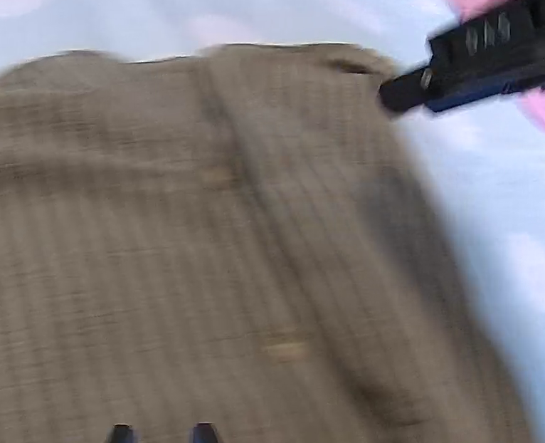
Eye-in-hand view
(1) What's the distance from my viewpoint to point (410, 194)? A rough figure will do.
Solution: about 336 millimetres
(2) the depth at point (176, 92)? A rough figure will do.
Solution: about 311 millimetres
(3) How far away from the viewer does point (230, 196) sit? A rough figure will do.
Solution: about 282 millimetres
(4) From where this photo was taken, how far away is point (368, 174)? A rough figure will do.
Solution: about 333 millimetres
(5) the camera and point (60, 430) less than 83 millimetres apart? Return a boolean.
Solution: false
